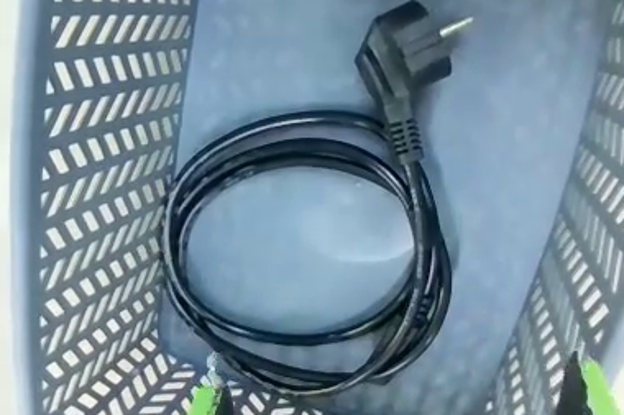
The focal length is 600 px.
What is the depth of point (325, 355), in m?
0.333
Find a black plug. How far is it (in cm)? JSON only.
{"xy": [404, 51], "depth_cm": 23.4}
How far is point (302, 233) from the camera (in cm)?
31.5
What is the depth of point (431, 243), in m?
0.274
